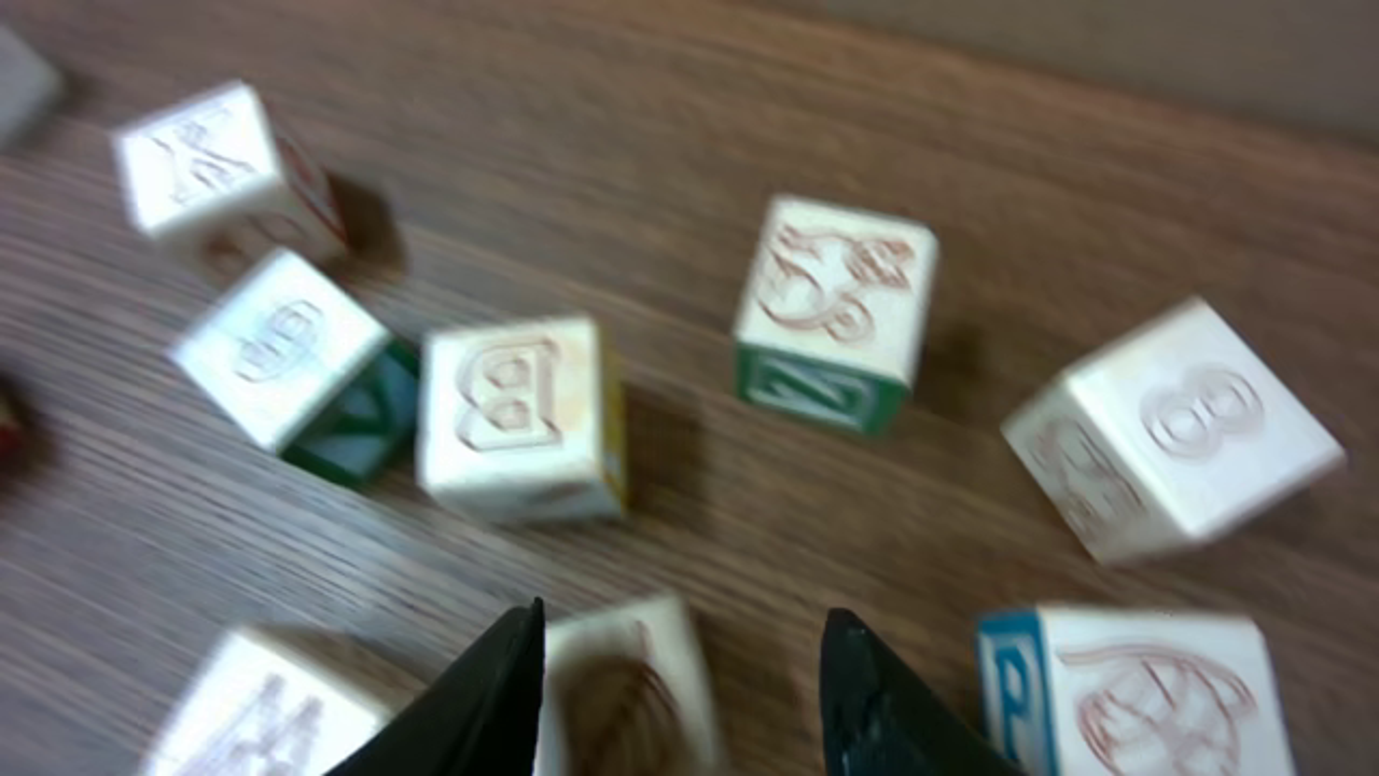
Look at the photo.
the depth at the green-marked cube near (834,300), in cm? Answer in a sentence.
The depth of the green-marked cube near (834,300) is 12.1 cm.
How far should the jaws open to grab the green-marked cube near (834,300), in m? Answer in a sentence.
The breadth of the green-marked cube near (834,300) is about 0.031 m.
